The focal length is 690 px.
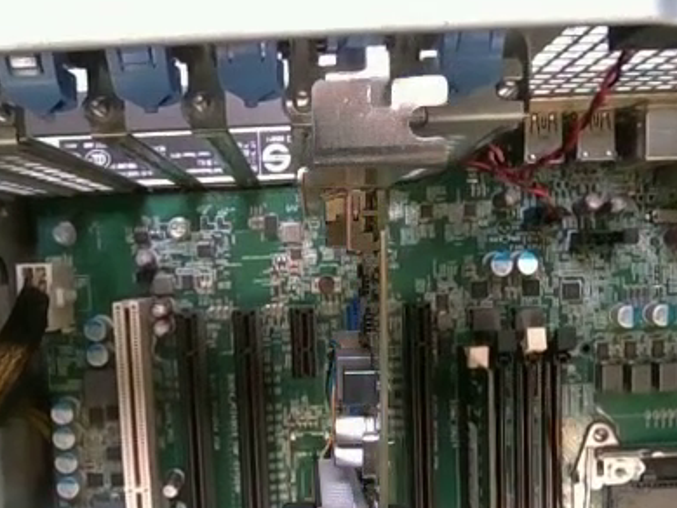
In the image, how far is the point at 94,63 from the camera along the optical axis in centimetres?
13.3

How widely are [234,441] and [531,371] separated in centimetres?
11.1

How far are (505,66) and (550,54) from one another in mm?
25

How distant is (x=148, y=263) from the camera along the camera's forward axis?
243 mm

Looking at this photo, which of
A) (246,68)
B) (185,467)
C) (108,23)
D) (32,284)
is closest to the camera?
(108,23)

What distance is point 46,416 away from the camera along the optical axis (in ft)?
0.792

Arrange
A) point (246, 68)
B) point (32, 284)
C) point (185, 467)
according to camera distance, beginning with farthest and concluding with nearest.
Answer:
point (185, 467) → point (32, 284) → point (246, 68)

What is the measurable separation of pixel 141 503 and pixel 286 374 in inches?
2.71

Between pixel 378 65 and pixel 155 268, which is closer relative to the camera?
pixel 378 65

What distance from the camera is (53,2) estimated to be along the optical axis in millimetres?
96

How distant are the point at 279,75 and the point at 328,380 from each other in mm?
141

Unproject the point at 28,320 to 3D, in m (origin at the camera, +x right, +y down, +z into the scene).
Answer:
(-0.088, 0.019, 0.189)

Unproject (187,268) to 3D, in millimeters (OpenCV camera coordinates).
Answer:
(-55, 5, 246)

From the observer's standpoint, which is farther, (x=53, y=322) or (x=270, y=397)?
(x=270, y=397)

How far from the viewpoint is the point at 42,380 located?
242 mm

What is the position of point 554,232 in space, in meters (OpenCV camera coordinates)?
(0.077, -0.007, 0.253)

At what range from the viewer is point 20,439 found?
230 millimetres

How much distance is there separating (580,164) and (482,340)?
0.233 feet

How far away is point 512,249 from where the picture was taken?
0.253 metres

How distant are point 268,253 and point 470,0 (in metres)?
0.159

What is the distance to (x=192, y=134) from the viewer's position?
0.147 m

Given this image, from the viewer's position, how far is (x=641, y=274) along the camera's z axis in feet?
0.836
